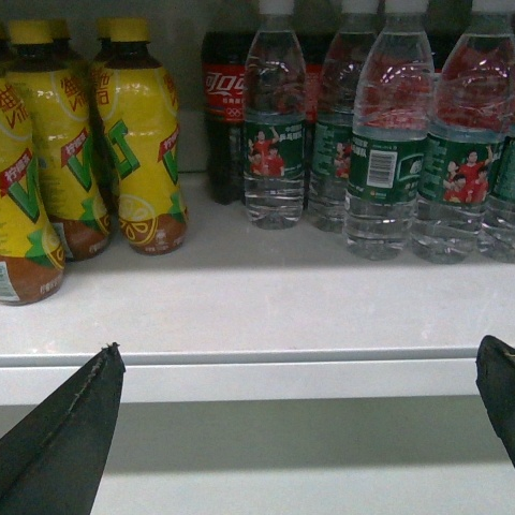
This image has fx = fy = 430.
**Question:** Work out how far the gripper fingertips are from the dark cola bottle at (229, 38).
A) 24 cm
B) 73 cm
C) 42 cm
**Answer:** C)

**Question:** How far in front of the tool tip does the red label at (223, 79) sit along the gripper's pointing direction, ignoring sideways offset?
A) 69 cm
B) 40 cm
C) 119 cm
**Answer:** B)

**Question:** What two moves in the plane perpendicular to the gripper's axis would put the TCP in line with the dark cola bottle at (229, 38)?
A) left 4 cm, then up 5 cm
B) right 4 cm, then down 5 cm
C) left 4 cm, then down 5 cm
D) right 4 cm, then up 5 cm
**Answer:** A)

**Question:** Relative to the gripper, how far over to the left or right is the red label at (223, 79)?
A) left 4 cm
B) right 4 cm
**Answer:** A)

